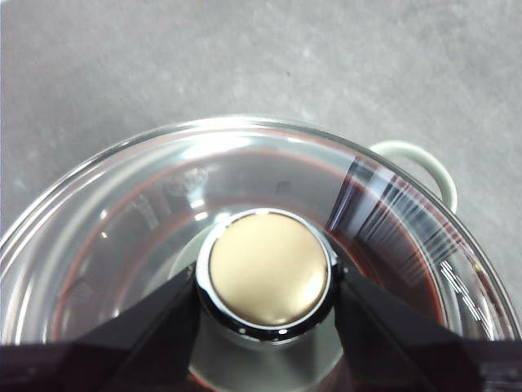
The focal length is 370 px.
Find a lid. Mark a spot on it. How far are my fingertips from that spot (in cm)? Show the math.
Where the fingertips would meet: at (266, 271), depth ≈ 13.3 cm
Lid: at (120, 224), depth ≈ 19.9 cm
Forward = object depth - fingertip depth = 19.9 - 13.3 = 6.6 cm
Right of the fingertips ≈ -7.8 cm
Down from the fingertips ≈ -1.2 cm
Distance = √(forward² + right² + down²) = √(6.6² + (-7.8)² + (-1.2)²) = 10.3 cm
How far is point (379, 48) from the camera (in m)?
0.466
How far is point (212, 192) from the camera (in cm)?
21.2
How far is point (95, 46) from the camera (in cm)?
43.6
